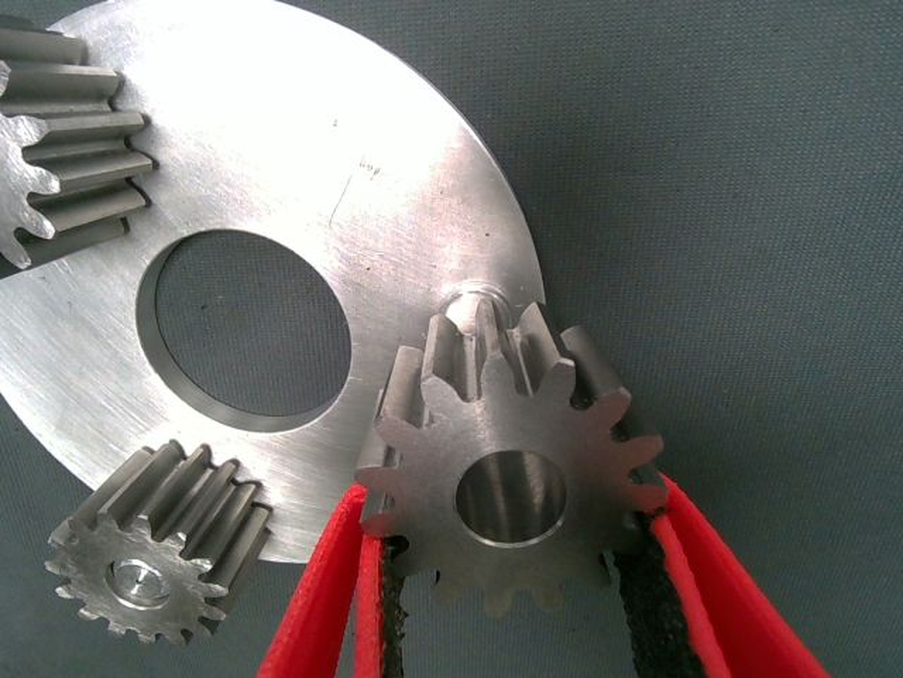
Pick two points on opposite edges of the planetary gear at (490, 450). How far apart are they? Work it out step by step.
True size ≈ 4.1 cm
Edge pixels: (389, 378), (626, 548)
Size in the image = √((626 - 389)² + (548 - 378)²) = 292 px
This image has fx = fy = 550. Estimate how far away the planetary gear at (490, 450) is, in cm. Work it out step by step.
Distance from the camera = focal length · true size / size in the image = 550 · 4.1 / 292 = 7.7 cm
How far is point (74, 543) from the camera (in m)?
0.113
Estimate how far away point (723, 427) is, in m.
0.131
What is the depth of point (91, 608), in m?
0.121
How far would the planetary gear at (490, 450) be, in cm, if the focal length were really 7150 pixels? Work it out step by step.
Distance from the camera = focal length · true size / size in the image = 7150 · 4.1 / 292 = 100.4 cm
